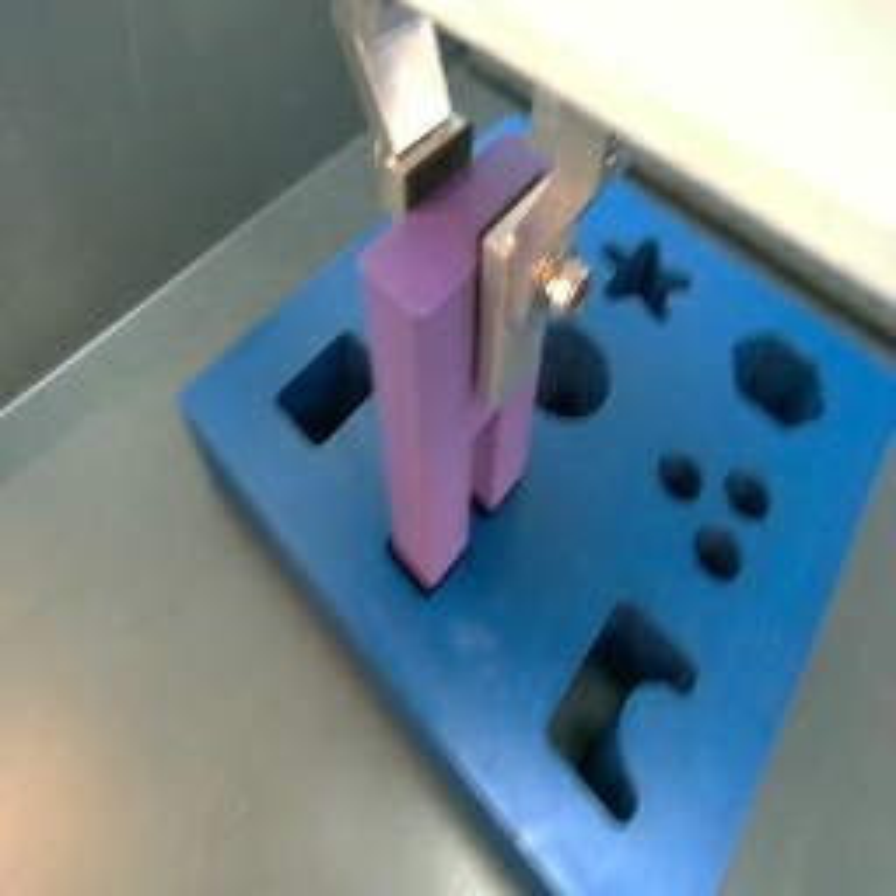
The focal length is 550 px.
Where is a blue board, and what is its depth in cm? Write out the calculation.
Position in the image: (607, 673)
Opposite edges: (381, 684), (839, 332)
Apparent span = √((839 − 381)² + (684 − 332)²) = 578 px
True span ≈ 24.0 cm
Depth = focal length × true span ÷ apparent span = 550 × 24.0 ÷ 578 = 22.8 cm
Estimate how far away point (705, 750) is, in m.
0.17
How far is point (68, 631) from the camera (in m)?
0.23
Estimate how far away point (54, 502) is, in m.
0.26
